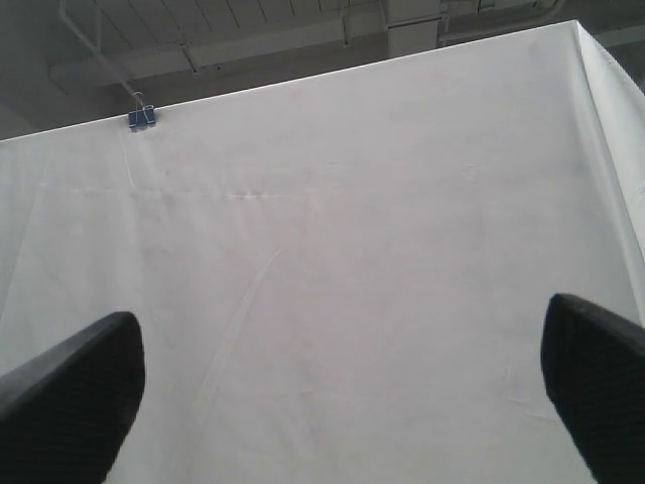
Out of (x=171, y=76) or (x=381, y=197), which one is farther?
(x=171, y=76)

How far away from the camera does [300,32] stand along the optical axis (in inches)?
129.11

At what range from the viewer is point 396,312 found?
2.602 ft

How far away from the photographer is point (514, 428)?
2.336 ft

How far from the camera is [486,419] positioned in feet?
2.36

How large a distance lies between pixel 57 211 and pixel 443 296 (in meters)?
0.73

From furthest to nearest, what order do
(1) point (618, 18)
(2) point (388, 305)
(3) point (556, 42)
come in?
(1) point (618, 18) → (3) point (556, 42) → (2) point (388, 305)

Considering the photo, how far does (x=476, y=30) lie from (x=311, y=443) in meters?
2.83

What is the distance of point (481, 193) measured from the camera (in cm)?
84.6

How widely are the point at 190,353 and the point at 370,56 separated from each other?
10.102ft

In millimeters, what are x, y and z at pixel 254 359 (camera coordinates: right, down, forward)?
(-108, 219, 799)

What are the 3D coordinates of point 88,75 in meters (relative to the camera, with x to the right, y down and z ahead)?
(-1.558, -0.988, 3.347)

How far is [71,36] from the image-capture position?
10.446 ft

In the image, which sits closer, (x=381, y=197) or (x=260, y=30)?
(x=381, y=197)

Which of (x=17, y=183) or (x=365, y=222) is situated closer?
(x=365, y=222)

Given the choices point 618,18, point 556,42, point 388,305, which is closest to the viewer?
point 388,305

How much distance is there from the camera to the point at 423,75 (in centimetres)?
94.6

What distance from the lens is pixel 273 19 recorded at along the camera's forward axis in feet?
10.70

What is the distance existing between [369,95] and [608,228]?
1.535 feet

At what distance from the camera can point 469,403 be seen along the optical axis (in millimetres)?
731

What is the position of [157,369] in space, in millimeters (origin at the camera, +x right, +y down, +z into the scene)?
(-267, 239, 815)

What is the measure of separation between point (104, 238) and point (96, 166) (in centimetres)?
15.5

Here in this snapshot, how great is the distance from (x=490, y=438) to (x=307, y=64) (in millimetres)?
3214
